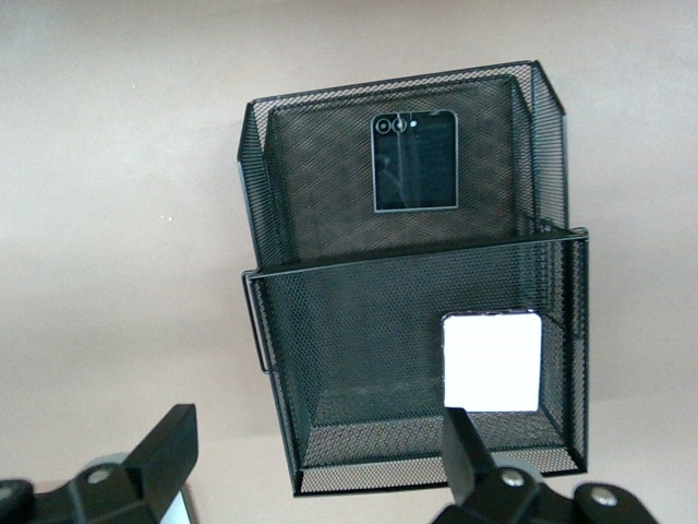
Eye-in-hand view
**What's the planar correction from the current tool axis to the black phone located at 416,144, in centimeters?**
Right: 6.7 cm, up: 13.6 cm.

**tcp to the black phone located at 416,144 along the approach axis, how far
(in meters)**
0.206 m.

